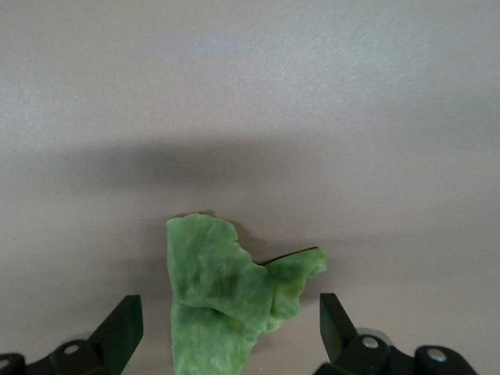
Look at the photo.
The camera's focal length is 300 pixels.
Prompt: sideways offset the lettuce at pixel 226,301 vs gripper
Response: left 0.2 inches

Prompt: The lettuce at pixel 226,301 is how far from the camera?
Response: roughly 7.6 inches

